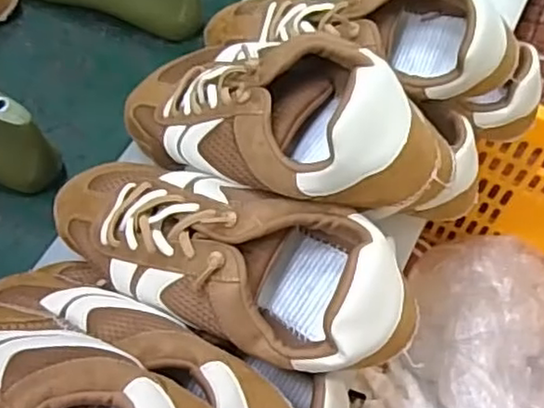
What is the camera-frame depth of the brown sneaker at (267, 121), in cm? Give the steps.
Edge pixels: (133, 90), (451, 166)
Real size parallel to the image plane ≈ 20.6 cm
Size in the image = √((451 − 133)² + (166 − 90)²) = 327 px
Focal length ≈ 650 px
Distance from the camera = focal length × real size ÷ size in the image = 650 × 20.6 ÷ 327 = 40.9 cm
